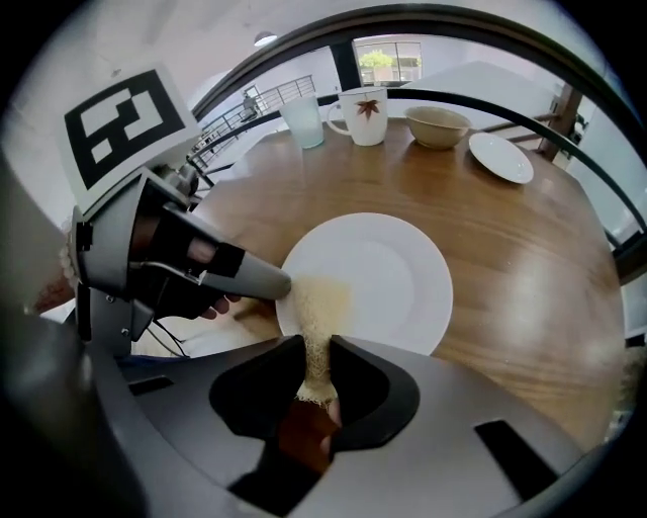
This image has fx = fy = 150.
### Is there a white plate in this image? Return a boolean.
True

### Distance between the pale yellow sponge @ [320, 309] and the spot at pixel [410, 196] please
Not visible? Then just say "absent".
Roughly 162 mm

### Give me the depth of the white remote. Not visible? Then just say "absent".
absent

